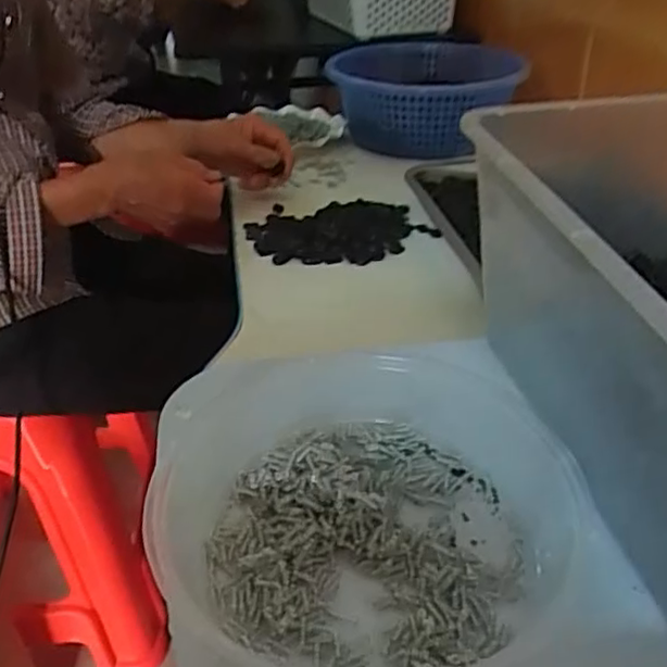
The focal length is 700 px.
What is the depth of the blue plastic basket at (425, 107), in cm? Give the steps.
Edge pixels: (323, 72), (527, 72)
Actual size: about 30.7 cm
Size in the image = 527 - 323 = 204 px
Distance = focal length * actual size / size in the image = 700 * 30.7 / 204 = 105.3 cm
